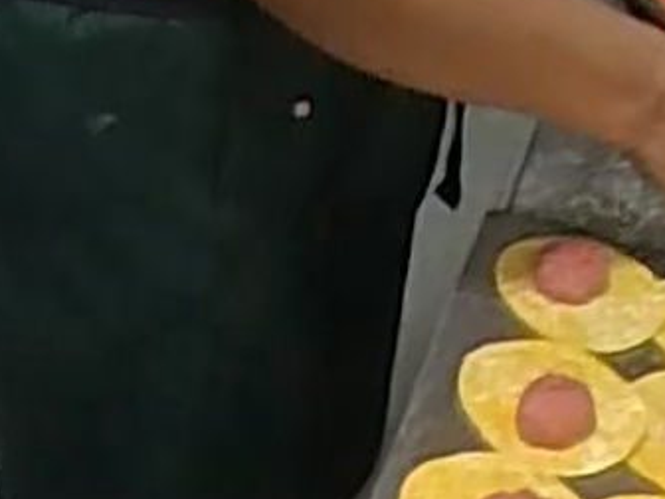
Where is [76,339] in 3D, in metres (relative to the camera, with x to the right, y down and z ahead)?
(-0.146, 0.052, 0.861)

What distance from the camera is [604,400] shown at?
2.346ft

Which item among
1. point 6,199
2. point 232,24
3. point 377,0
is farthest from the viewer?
point 6,199

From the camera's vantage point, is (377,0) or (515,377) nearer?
(377,0)

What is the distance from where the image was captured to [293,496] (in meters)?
0.912

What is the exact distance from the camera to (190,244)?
2.611ft

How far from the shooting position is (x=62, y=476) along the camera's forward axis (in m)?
0.925

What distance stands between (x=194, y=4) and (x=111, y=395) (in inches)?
11.42

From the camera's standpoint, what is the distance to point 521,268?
76.8 cm

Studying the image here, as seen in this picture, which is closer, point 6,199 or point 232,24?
point 232,24

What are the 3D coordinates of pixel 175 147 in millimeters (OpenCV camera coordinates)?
(-77, -50, 746)

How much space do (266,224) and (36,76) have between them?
142 millimetres

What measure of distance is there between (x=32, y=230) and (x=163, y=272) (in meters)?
0.074

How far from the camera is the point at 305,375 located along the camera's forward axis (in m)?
0.869

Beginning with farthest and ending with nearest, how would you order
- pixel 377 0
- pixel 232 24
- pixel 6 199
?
pixel 6 199, pixel 232 24, pixel 377 0

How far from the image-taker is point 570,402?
2.324ft

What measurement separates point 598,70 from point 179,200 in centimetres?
22.3

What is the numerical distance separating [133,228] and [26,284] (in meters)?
0.089

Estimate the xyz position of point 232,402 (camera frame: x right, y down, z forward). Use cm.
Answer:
(-5.8, 8.8, 87.7)

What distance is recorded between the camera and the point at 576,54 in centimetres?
66.8

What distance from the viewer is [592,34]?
666 millimetres

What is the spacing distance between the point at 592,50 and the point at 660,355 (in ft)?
0.526

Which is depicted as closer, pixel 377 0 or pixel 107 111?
pixel 377 0
